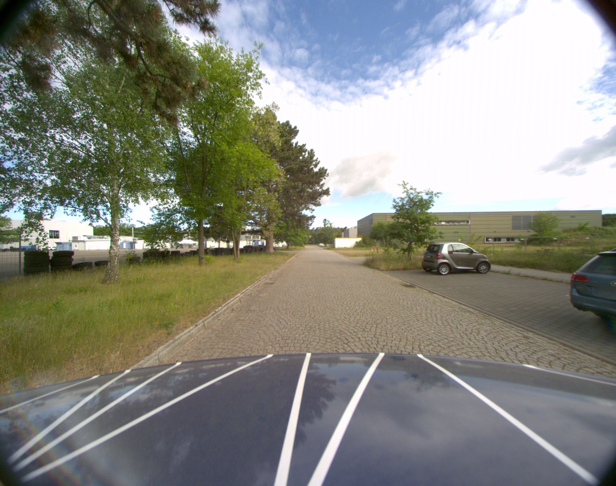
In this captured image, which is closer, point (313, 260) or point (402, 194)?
point (402, 194)

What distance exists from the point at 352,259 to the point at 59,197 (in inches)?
751

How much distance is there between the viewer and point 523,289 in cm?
759

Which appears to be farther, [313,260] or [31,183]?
[313,260]

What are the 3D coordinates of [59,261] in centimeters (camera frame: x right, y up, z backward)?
(-1065, -69, -921)

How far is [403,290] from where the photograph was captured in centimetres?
797

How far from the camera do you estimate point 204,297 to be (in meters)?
5.77

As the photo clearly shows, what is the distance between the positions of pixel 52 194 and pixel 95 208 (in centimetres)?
100

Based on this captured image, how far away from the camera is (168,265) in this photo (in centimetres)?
1377

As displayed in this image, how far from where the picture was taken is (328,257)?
83.2 feet

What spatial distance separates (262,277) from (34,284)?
23.2 ft

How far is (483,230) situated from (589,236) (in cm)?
2020

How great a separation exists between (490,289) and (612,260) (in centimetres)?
408

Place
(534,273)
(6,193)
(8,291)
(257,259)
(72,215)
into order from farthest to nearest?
(257,259)
(534,273)
(72,215)
(6,193)
(8,291)

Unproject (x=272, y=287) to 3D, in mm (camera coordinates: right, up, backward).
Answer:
(-1496, -1717, -8920)

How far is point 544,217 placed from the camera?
48626 millimetres

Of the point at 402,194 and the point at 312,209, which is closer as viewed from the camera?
the point at 402,194

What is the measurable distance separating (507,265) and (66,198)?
19.8m

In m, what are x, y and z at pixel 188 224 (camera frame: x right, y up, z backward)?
(-6.70, 1.18, -12.03)

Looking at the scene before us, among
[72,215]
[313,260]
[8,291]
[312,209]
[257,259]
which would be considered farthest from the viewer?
[312,209]

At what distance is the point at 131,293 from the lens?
610cm

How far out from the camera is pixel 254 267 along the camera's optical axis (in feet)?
41.4

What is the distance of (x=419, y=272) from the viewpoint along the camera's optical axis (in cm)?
1234
